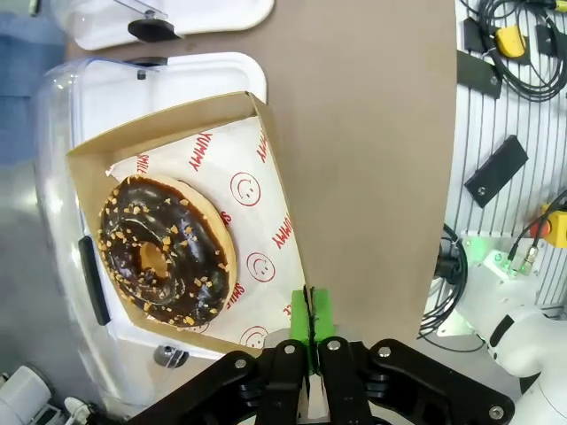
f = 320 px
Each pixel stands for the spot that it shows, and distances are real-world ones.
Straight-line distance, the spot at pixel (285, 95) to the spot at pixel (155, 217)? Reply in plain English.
Straight-line distance, the spot at pixel (285, 95) to the spot at pixel (155, 217): 0.292 m.

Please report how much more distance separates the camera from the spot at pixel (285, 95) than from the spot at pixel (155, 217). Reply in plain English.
The front-to-back separation from the spot at pixel (155, 217) back to the spot at pixel (285, 95) is 0.240 m.

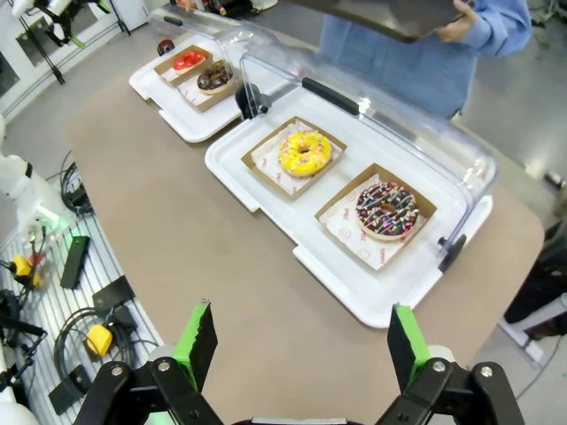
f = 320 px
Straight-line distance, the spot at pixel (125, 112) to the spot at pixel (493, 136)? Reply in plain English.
Straight-line distance, the spot at pixel (125, 112) to the spot at pixel (493, 136): 1.937 m.

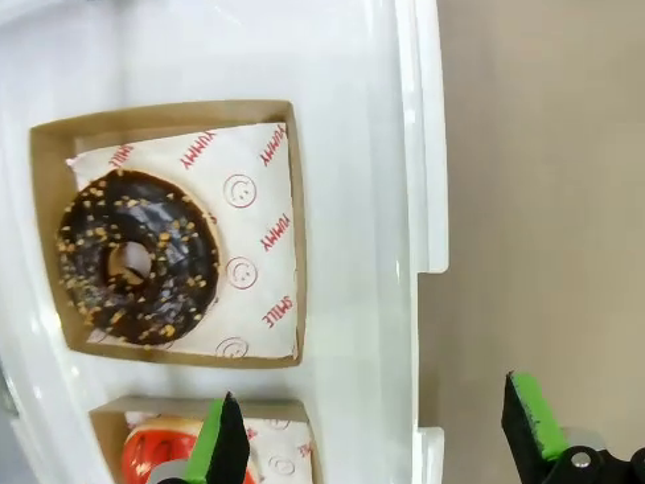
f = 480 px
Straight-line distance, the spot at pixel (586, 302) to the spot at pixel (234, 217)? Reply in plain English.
Straight-line distance, the spot at pixel (586, 302) to the spot at pixel (234, 217): 0.210 m.

